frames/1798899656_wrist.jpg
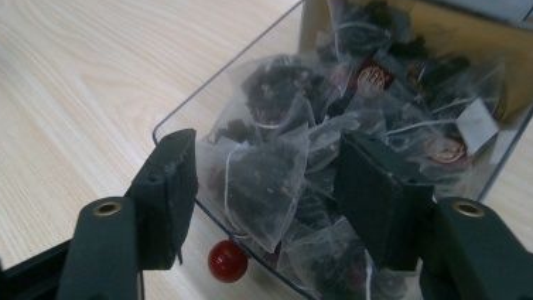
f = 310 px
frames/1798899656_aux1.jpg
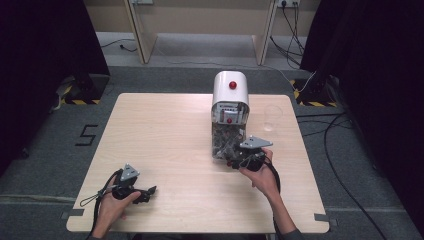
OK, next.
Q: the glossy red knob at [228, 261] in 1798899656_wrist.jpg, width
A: About 0.7 inches.
